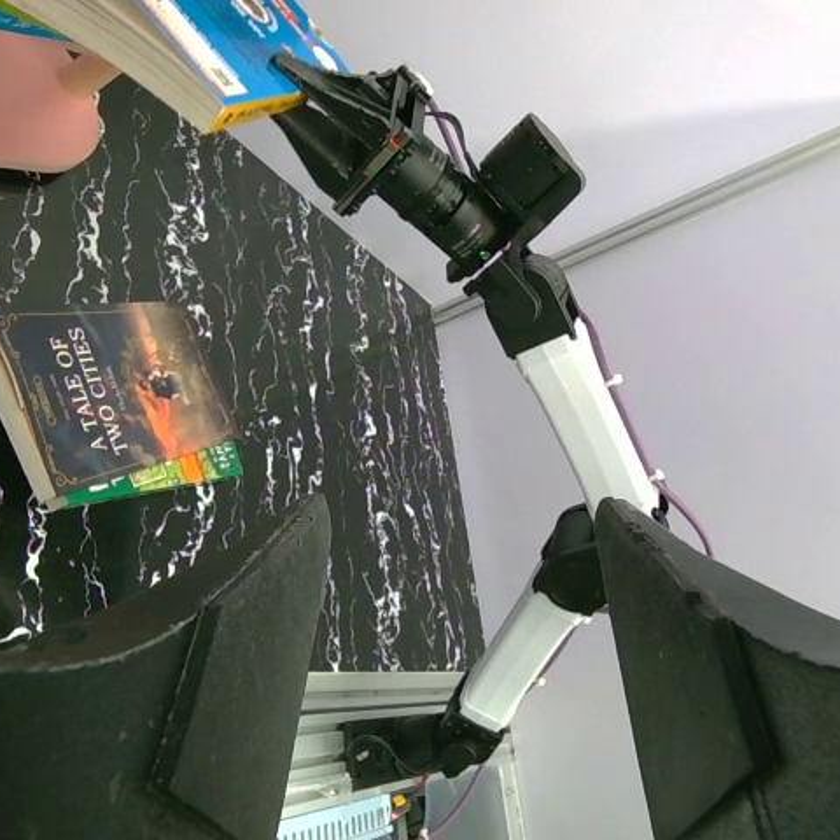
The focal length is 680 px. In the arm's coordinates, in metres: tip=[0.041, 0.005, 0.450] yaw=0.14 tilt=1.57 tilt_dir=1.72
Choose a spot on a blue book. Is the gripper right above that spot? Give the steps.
Blue book: pixel (202, 53)
Spot straight below the gripper: left of the image
Error right in the image ≈ -0.061 m, after correcting for the viewing angle (in raw pixels, the point is right of the landing spot)
Error up in the image ≈ 0.287 m
Image right, in the arm's axes = (cos(yaw), sin(yaw)) = (cos(0.14), sin(0.14)) = (0.990, 0.140)
Image up, in the arm's axes = (-sin(yaw), cos(yaw)) = (-0.140, 0.990)
Move = error right * image right + error up * image up = -0.061 * (0.990, 0.140) + 0.287 * (-0.140, 0.990) = (-0.101, 0.276) m
New position = tip + move = (0.041, 0.005) + (-0.101, 0.276) = (-0.060, 0.281) m
Length of the move = sqrt((-0.101)^2 + 0.276^2) = 0.294 m
Lined up (within 0.02 m)? 0.294 >= 0.02, so no
